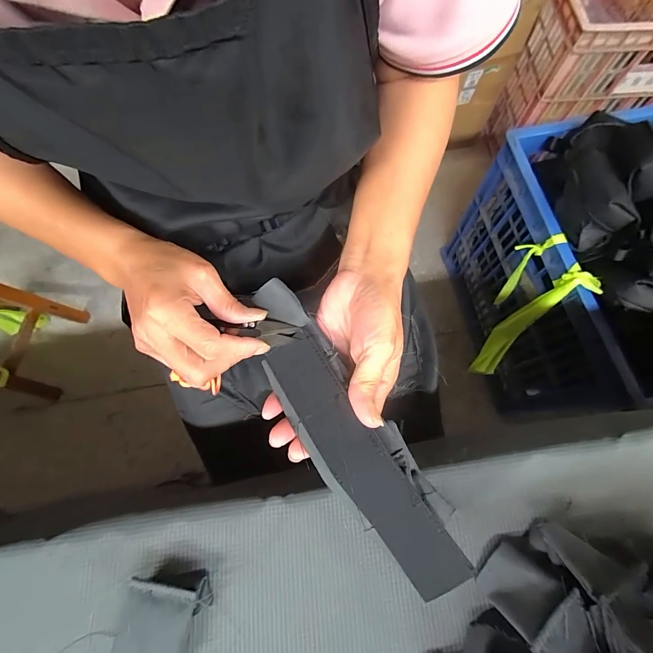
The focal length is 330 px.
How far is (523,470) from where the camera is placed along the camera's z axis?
10.67 inches

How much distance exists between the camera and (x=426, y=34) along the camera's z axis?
0.697ft

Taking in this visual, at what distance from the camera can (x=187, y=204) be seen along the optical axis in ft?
0.844

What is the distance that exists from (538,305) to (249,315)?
69.7cm

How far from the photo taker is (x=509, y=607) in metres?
0.220

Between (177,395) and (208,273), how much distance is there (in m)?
0.228

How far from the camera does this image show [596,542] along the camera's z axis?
0.245 meters

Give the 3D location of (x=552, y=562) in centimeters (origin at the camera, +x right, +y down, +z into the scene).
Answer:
(15.9, 16.6, 23.3)

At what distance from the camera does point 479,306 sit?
3.615ft

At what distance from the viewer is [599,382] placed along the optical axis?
2.056ft

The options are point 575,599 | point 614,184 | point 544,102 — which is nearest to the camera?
point 575,599

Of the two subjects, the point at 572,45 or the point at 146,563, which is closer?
the point at 146,563

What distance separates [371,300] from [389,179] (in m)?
0.104

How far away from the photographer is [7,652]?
0.236 m

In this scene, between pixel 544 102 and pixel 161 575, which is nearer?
pixel 161 575

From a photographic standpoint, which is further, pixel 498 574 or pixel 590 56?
pixel 590 56

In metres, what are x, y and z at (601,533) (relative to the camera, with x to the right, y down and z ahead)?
(0.208, 0.156, 0.250)

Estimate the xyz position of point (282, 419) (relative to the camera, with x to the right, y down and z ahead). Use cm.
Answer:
(-3.0, 6.3, 22.5)

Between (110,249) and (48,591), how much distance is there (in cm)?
25.8

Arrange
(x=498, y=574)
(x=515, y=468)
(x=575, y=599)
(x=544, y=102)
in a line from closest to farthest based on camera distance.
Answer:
1. (x=575, y=599)
2. (x=498, y=574)
3. (x=515, y=468)
4. (x=544, y=102)

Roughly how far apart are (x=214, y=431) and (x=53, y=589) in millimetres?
195

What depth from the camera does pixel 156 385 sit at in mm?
1117

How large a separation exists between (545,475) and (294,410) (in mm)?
215
